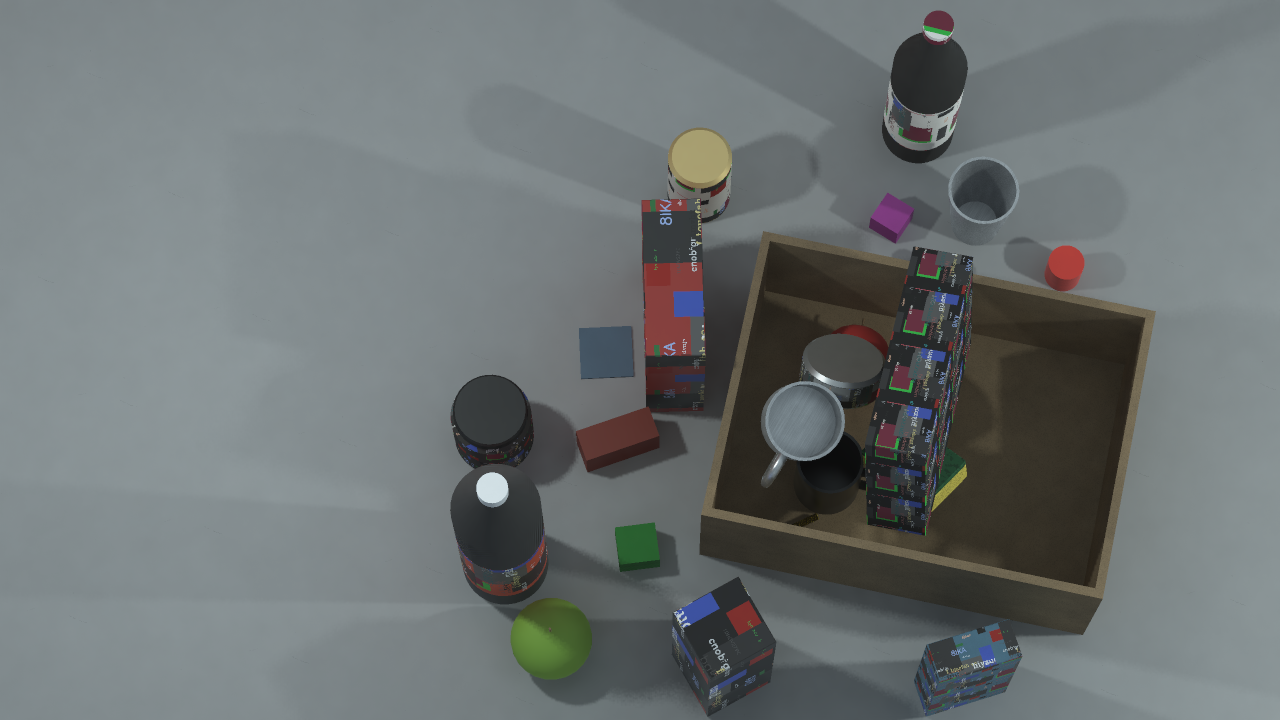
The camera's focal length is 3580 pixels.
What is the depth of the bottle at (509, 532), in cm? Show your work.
Actual size ~ 8.5 cm
Edges: (456, 540), (543, 528)
Size in the image = sqrt((543 - 456)**2 + (540 - 528)**2) = 88 px
Distance = focal length * actual size / size in the image = 3580 * 8.5 / 88 = 345.8 cm
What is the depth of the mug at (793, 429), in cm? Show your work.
Actual size ~ 7.7 cm
Edges: (773, 393), (810, 460)
Size in the image = sqrt((810 - 773)**2 + (460 - 393)**2) = 77 px
Distance = focal length * actual size / size in the image = 3580 * 7.7 / 77 = 358.0 cm
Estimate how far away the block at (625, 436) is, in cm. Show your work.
Actual size ~ 8.2 cm
Edges: (580, 452), (655, 426)
Size in the image = sqrt((655 - 580)**2 + (452 - 426)**2) = 79 px
Distance = focal length * actual size / size in the image = 3580 * 8.2 / 79 = 371.6 cm
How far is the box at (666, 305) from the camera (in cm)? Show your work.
Actual size ~ 5.9 cm
Edges: (643, 306), (703, 304)
Size in the image = sqrt((703 - 643)**2 + (306 - 304)**2) = 60 px
Distance = focal length * actual size / size in the image = 3580 * 5.9 / 60 = 352.0 cm
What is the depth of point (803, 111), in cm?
380.9
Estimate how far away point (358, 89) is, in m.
3.819
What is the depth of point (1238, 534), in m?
3.677
